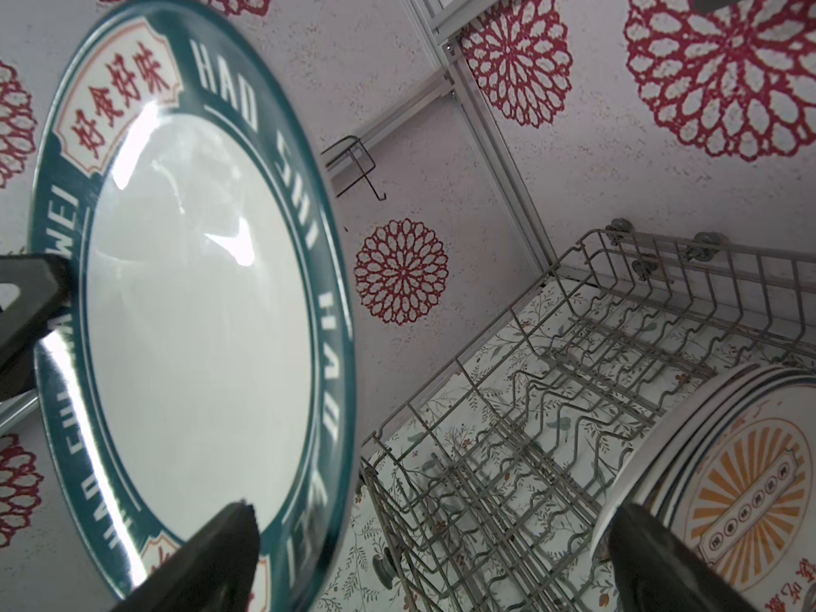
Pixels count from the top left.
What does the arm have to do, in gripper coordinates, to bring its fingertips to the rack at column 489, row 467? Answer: right: 7.1 cm; down: 31.5 cm; forward: 29.5 cm
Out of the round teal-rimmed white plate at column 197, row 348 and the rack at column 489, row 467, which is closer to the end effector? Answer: the round teal-rimmed white plate
